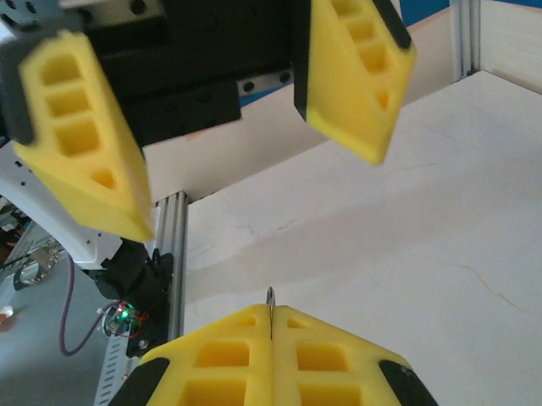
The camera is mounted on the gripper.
So how far away from us is the surface at [228, 76] in this picture? No need to be exact. Tell me briefly.
Answer:
I'd estimate 15 cm.
So how far away from us is the surface at [188, 151] in this picture? No need to be exact. Tell me briefly.
Answer:
I'd estimate 76 cm.
So how far away from us is the surface at [101, 324] in this picture? No need to be exact. Tell me briefly.
Answer:
I'd estimate 60 cm.
So how far away from us is the surface at [420, 292] in this picture? No need to be exact. Tell me briefly.
Answer:
I'd estimate 41 cm.
So how far away from us is the surface at [502, 345] in this picture? No need to be exact. Tell me briefly.
Answer:
I'd estimate 34 cm.
So how far away from us is the surface at [522, 304] in this picture? No need to be exact. Tell me briefly.
Answer:
I'd estimate 36 cm.
Please verify whether the lens is less than 100 cm from the surface at [243, 219]. (yes/no)
Answer:
Yes.
